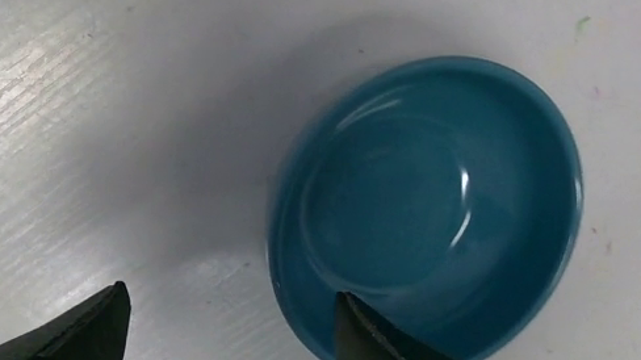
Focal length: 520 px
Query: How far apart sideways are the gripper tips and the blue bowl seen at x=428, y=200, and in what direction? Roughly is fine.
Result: About 8 centimeters to the right, I think.
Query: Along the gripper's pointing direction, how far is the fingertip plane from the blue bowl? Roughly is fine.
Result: Close to 7 centimeters.
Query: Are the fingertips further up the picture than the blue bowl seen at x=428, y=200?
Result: No.
